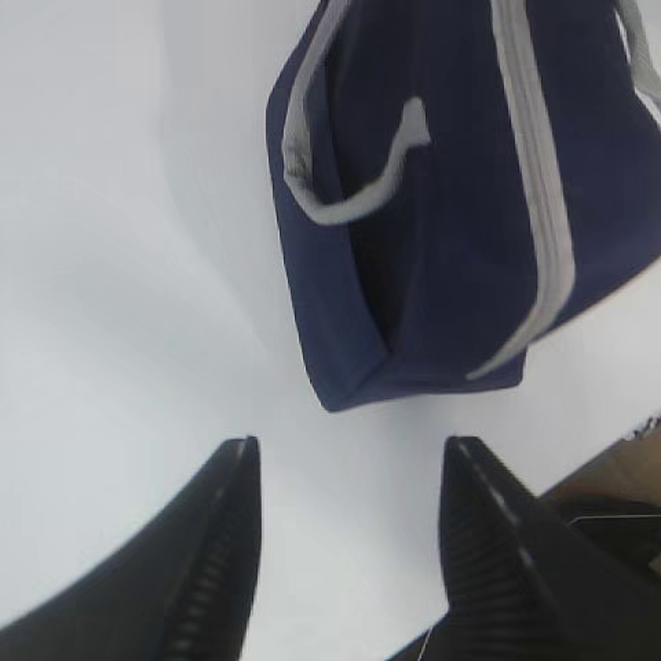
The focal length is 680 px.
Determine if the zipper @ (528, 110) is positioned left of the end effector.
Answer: No.
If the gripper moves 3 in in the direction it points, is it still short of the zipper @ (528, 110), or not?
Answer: Yes.
